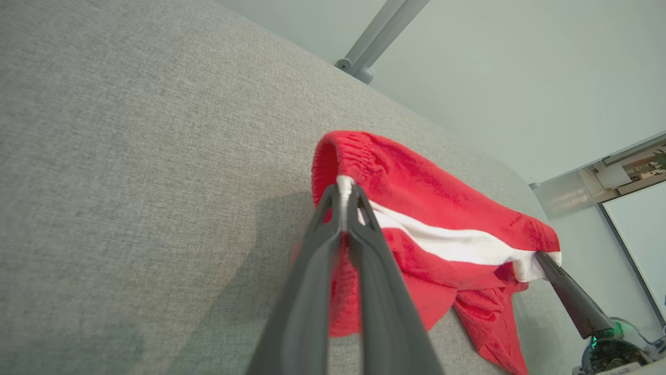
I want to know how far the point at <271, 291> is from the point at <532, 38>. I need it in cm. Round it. Somewhere around 74 centimetres.
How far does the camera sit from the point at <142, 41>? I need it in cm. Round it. That's 16 centimetres.
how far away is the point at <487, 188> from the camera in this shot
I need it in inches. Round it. That's 15 inches.
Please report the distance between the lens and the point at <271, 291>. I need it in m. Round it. 0.14 metres from the camera.
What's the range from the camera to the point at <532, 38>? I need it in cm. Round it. I'd estimate 55 centimetres.
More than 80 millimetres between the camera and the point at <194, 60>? yes
